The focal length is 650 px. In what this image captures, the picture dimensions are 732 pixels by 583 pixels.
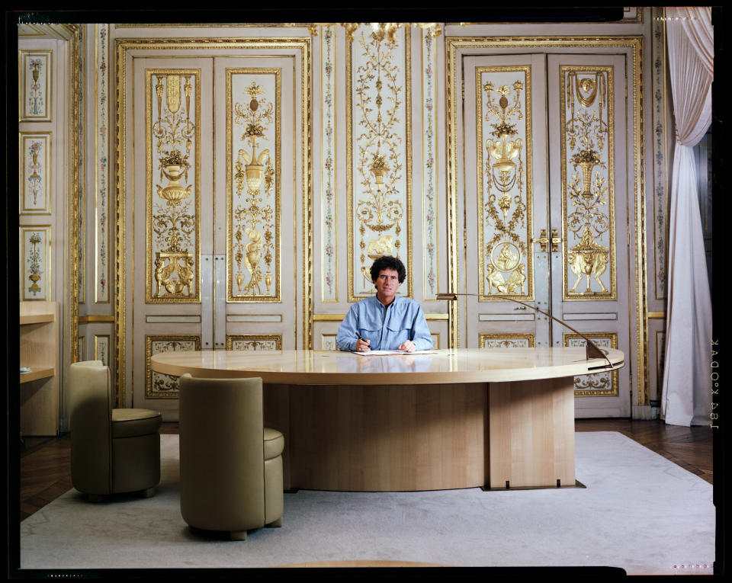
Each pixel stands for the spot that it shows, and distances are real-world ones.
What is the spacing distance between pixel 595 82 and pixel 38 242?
200 inches

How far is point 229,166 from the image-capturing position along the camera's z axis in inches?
234

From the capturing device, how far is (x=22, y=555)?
269cm

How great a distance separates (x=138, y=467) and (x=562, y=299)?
397 cm

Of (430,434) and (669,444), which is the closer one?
(430,434)

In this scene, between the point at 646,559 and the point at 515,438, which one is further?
the point at 515,438

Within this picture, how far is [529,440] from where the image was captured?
3.61 m

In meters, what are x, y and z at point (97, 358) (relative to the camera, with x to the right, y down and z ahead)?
(-2.38, 0.60, 5.82)

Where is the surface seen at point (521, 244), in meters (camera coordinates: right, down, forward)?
(1.41, -0.43, 5.96)

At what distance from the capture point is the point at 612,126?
5.95 m

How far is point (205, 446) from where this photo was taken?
9.25 ft

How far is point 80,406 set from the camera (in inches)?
134

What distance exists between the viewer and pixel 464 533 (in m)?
2.90

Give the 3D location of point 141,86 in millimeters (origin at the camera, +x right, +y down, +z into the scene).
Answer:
(-2046, -1869, 5965)

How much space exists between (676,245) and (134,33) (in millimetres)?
5198

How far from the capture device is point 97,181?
5.89 meters

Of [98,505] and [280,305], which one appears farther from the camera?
[280,305]

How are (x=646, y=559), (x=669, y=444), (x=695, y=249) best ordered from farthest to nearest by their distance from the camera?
(x=695, y=249) → (x=669, y=444) → (x=646, y=559)

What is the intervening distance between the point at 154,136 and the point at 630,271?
14.7ft

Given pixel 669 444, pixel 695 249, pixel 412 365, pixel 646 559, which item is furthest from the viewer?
pixel 695 249

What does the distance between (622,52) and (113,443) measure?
5368 millimetres

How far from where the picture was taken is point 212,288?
19.5ft

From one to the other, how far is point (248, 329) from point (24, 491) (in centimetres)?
255
